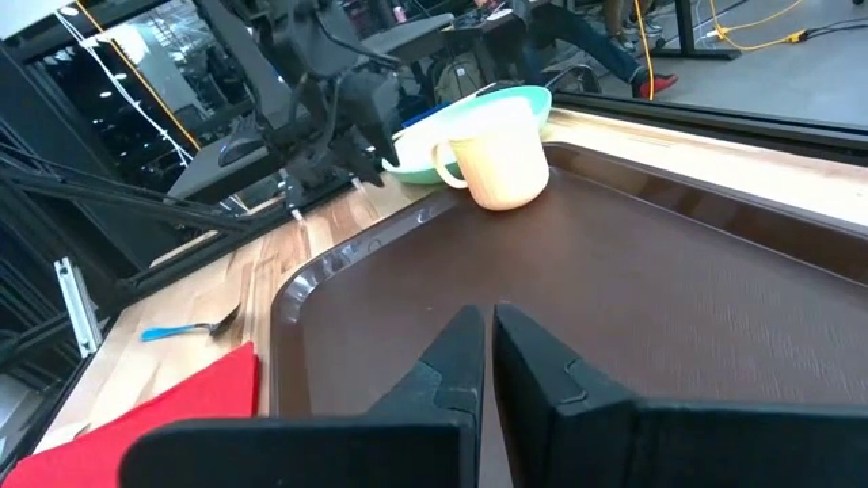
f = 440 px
Looking at the tray at (695,282), you'd find the gripper off to the left in this shot.
Relative to the cup, the tray at (695,282) is on the right in the image.
In this shot, the vertical image direction of the cup with respect to the tray at (695,282) is up.
